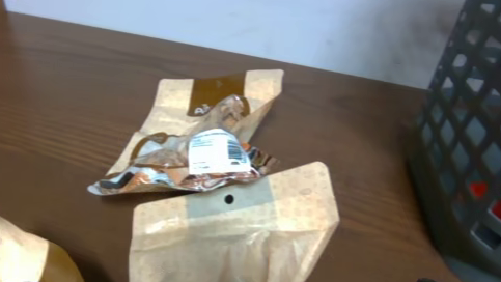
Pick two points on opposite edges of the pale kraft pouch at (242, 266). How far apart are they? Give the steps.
Real size ≈ 12.3 cm
Opposite edges: (130, 266), (312, 266)
Size in the image = 312 - 130 = 182 px
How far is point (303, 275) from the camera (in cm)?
20.1
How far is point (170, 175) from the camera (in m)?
0.28
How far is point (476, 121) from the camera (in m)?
0.25
